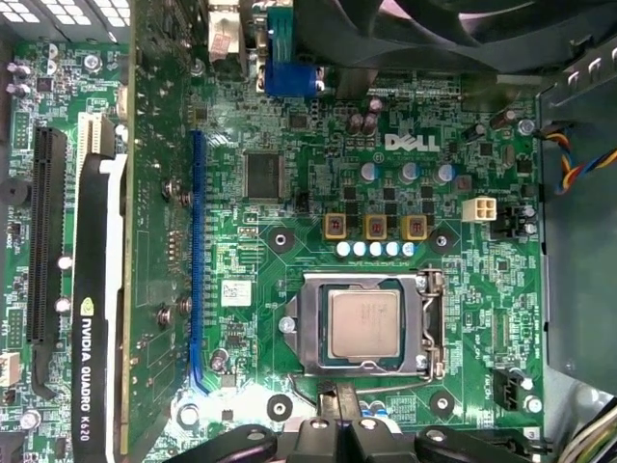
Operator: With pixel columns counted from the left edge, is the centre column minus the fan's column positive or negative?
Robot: negative
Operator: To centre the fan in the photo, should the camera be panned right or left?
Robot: right
